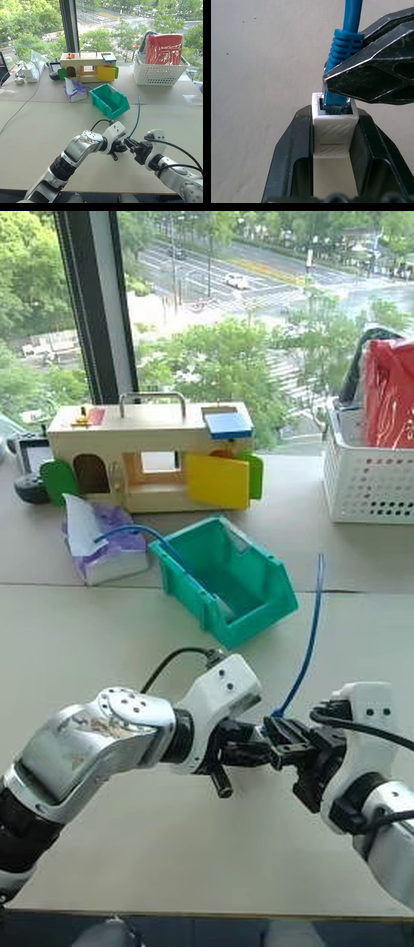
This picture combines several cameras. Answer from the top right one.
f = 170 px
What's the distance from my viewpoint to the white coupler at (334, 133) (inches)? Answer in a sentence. The depth of the white coupler at (334, 133) is 3.1 in.
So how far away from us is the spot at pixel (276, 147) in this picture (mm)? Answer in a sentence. The spot at pixel (276, 147) has a depth from the camera of 65 mm.
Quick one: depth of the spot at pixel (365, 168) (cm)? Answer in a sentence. In camera coordinates, the spot at pixel (365, 168) has a depth of 6.2 cm.
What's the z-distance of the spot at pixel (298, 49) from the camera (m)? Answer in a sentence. Relative to the camera, the spot at pixel (298, 49) sits at a depth of 0.138 m.
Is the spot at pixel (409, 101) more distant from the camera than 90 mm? No
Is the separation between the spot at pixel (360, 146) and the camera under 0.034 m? No
